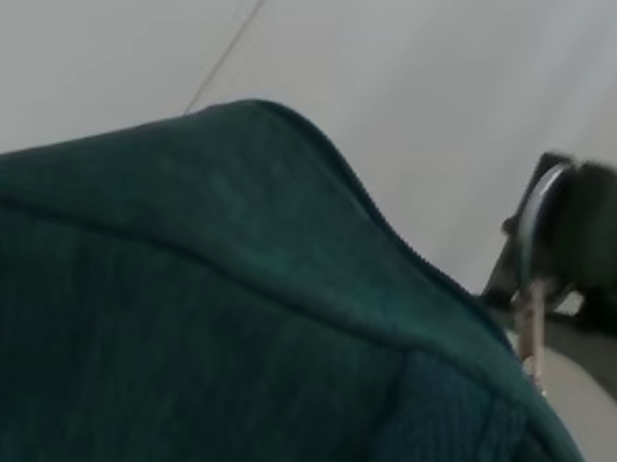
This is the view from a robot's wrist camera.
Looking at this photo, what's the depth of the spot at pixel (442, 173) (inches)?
42.1 in
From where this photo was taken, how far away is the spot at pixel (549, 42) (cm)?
111.1 cm
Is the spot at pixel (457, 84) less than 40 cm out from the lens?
No
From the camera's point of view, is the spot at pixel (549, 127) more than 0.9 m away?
Yes
